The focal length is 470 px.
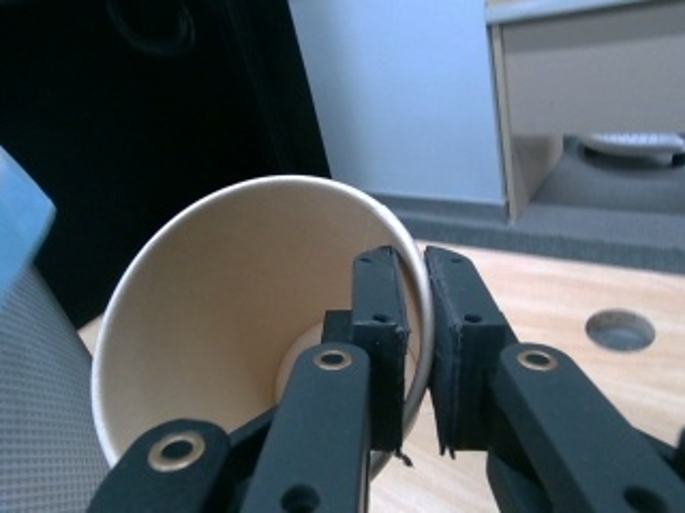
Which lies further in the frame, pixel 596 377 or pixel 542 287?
pixel 542 287

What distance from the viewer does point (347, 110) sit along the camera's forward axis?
5.989ft

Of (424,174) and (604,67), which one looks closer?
(604,67)

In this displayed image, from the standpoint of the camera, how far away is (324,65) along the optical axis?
1.76 m

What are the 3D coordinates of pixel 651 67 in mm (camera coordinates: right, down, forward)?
(810, -496, 1162)

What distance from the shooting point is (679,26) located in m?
1.08

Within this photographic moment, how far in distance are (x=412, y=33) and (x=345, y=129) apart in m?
0.50

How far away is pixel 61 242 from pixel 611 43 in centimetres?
161.5

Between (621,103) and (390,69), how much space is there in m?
0.74

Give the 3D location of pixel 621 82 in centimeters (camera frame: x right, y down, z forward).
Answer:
(76.6, -47.9, 122.3)

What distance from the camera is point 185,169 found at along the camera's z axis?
5.345 ft

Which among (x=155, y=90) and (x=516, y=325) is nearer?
(x=516, y=325)

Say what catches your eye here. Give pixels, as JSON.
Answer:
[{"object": "paper cup", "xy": [238, 321]}]

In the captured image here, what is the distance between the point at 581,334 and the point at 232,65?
4.913 ft

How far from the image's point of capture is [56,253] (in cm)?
136.6

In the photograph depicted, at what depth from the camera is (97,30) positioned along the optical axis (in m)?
1.34

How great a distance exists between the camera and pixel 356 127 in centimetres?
184.4

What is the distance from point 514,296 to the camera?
430 millimetres
